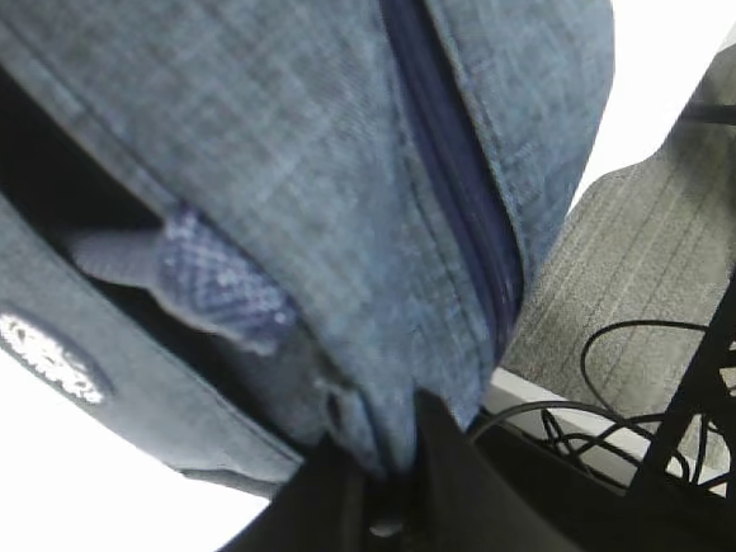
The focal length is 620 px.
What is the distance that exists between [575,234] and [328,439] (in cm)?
115.5

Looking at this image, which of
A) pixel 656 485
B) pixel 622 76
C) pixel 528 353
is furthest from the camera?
pixel 528 353

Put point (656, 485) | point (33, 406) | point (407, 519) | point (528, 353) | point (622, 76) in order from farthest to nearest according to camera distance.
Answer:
point (528, 353)
point (656, 485)
point (622, 76)
point (33, 406)
point (407, 519)

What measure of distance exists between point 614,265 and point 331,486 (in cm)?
123.7

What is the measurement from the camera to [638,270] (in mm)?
1242

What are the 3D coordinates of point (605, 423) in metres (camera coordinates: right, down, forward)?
(0.204, 0.126, 0.538)

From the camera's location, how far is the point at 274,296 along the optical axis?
89 millimetres

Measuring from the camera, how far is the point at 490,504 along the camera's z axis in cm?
8.1

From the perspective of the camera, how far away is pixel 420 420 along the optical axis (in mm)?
103

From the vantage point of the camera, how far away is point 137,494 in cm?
23.0

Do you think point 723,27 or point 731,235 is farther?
point 731,235

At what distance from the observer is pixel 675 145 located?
1299 millimetres

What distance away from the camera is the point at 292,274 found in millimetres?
89

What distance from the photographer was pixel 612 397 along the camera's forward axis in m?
1.23

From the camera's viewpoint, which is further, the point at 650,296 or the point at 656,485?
the point at 650,296

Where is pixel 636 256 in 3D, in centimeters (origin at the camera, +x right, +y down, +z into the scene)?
(53.5, -3.8, 124.1)

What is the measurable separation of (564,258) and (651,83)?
2.821 feet

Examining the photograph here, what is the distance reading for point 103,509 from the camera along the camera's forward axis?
8.86 inches

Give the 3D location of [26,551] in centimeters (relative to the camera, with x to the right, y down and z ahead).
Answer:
(-11.2, 9.1, 21.1)

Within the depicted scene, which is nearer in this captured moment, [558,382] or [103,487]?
[103,487]

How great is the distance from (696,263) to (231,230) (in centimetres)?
140.4

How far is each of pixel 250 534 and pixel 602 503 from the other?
1.585 feet
